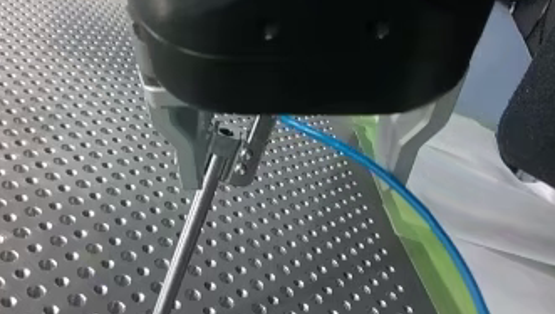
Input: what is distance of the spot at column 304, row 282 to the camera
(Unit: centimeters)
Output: 33.5 cm
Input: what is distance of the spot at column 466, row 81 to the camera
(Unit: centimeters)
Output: 104.6 cm
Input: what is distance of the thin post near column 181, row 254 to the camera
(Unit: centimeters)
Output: 22.0 cm
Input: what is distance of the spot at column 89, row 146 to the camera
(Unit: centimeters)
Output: 38.0 cm
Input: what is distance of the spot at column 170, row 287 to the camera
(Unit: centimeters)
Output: 22.9 cm
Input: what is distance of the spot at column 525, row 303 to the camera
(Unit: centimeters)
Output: 42.1 cm
